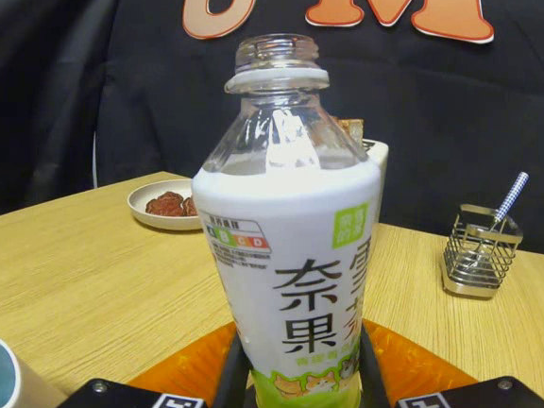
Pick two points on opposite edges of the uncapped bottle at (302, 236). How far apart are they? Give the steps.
Actual size ≈ 4.6 cm
Edges: (203, 228), (370, 243)
Apparent size = √((370 − 203)² + (243 − 228)²) = 168 px
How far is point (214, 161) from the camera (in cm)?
8.1
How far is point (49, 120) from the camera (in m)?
0.710
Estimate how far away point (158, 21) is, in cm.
67.1
